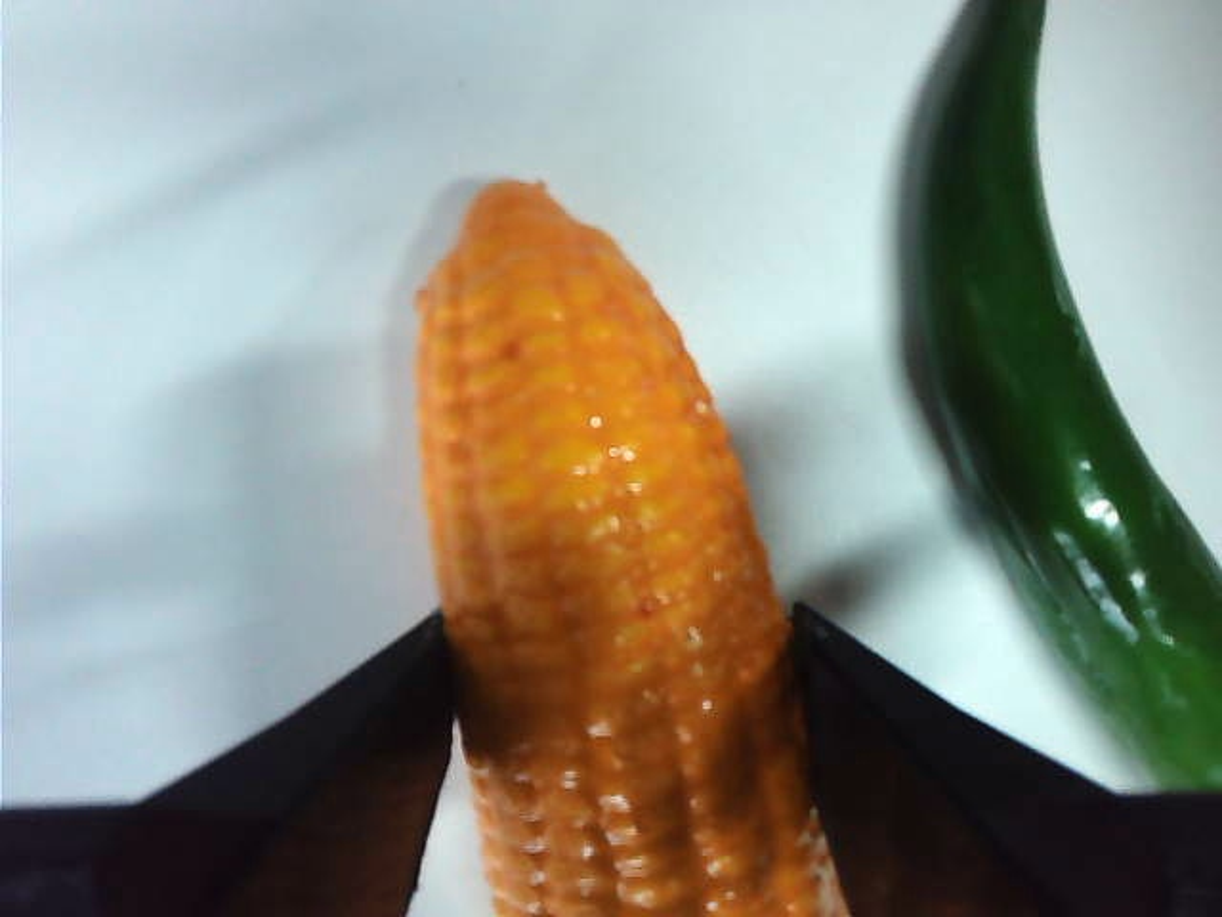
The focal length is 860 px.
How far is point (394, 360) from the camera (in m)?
0.14
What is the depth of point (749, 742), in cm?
10.9
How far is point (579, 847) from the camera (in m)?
0.11
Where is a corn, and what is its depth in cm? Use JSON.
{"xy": [583, 554], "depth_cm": 10.6}
